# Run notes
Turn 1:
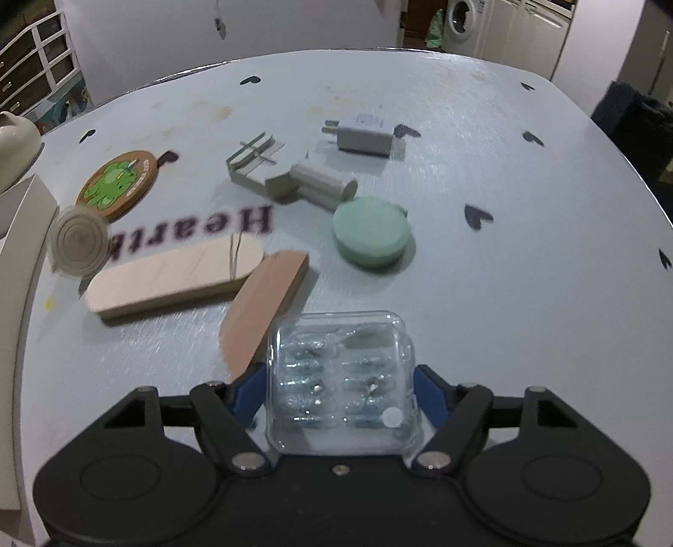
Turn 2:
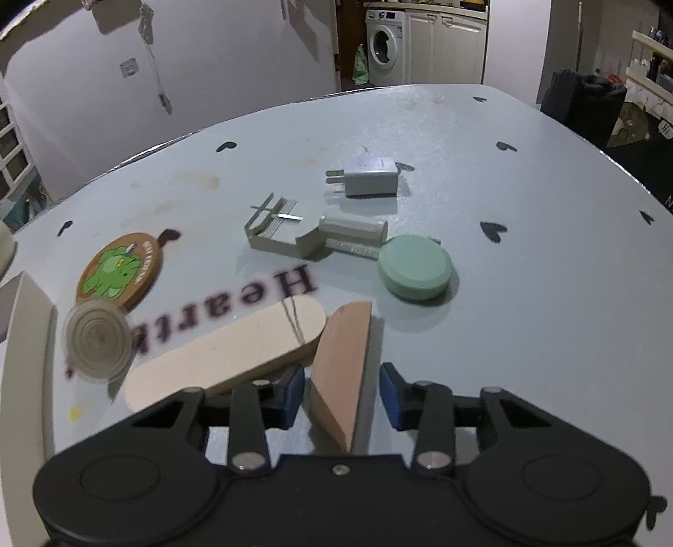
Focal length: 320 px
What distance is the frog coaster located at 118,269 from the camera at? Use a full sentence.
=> Measured from the camera, the frog coaster located at 118,269 is 22.8cm away.
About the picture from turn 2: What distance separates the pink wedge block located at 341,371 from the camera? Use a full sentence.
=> The depth at the pink wedge block located at 341,371 is 15.2cm.
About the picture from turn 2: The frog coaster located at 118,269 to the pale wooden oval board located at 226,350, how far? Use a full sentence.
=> The segment joining the frog coaster located at 118,269 and the pale wooden oval board located at 226,350 has a length of 15.1cm.
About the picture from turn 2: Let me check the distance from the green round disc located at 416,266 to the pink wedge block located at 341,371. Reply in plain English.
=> Straight-line distance, the green round disc located at 416,266 to the pink wedge block located at 341,371: 8.2cm.
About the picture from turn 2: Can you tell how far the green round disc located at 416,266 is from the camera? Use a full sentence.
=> Seen from the camera, the green round disc located at 416,266 lies at a depth of 19.3cm.
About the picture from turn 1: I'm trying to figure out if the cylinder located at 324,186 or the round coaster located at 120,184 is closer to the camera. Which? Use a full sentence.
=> Comparing how far the cylinder located at 324,186 and the round coaster located at 120,184 are from the camera, the nearer is the cylinder.
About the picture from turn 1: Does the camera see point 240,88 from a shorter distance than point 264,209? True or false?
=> false
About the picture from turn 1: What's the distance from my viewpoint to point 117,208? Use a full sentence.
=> Relative to the camera, point 117,208 sits at a depth of 22.0cm.
